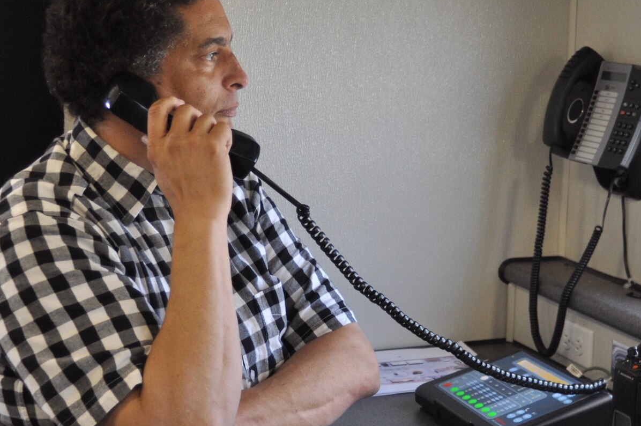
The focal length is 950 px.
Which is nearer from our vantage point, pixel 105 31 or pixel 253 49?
pixel 105 31

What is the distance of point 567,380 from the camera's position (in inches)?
72.1

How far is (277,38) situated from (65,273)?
3.08 feet

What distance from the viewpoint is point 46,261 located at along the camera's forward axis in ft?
4.33

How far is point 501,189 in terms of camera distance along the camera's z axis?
7.62ft

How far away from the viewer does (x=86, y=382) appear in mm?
1261

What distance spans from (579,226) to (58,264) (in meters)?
1.41

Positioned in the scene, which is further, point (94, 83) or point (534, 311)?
point (534, 311)

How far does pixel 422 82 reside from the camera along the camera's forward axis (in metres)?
2.21

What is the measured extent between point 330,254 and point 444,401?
14.7 inches

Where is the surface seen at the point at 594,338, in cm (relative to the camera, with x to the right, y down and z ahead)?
(61, 28, 207)

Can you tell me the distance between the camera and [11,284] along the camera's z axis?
1.31 meters

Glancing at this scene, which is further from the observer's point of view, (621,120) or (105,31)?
(621,120)

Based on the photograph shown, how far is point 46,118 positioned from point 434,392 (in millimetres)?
1146

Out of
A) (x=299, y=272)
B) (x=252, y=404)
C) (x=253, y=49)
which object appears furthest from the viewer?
(x=253, y=49)

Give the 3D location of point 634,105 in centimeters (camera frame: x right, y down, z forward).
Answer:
(68, -23, 201)

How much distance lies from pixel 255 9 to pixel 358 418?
2.92 ft

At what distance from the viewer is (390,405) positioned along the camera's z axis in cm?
197

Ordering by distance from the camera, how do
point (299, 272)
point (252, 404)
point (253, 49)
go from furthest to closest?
point (253, 49), point (299, 272), point (252, 404)

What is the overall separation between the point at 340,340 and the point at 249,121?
0.62 meters

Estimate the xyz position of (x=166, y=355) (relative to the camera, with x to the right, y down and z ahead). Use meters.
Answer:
(-0.20, 0.19, 1.26)

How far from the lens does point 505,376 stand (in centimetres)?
179

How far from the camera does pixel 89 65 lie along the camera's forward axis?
1528 millimetres
